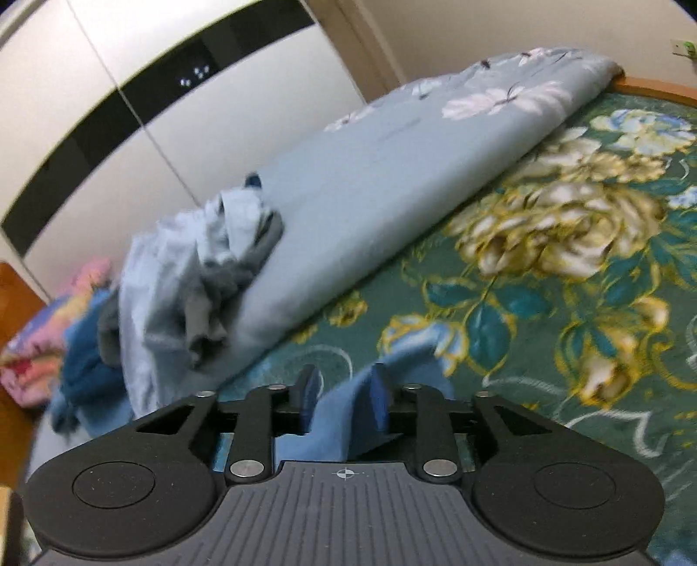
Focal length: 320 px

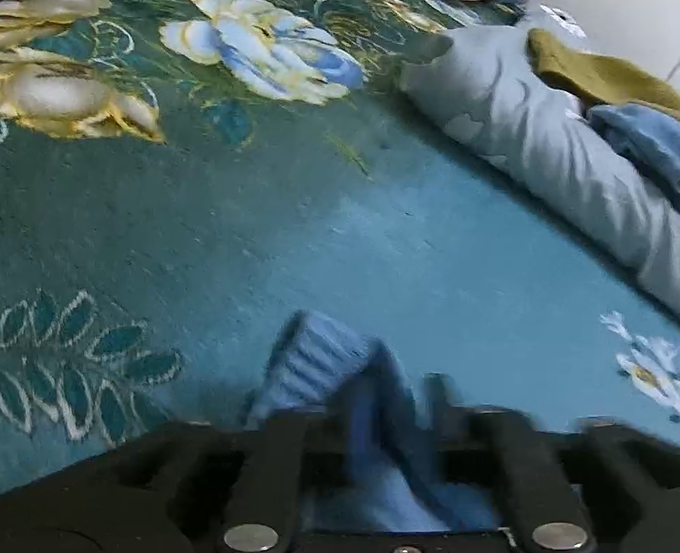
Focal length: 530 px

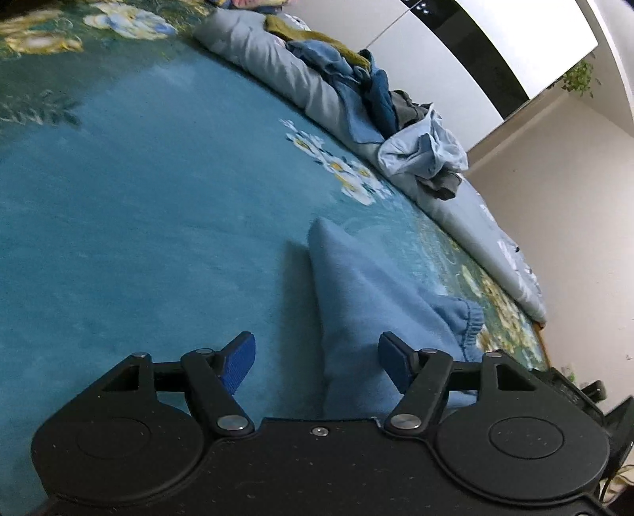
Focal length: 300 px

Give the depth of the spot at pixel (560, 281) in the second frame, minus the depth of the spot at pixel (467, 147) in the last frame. -1488 mm
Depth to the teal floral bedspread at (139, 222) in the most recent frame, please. around 167 mm
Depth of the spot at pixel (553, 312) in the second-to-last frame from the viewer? around 330 mm
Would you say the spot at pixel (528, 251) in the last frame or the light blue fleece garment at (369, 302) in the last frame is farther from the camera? the spot at pixel (528, 251) in the last frame
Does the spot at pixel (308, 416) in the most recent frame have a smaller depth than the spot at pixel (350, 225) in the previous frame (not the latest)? yes
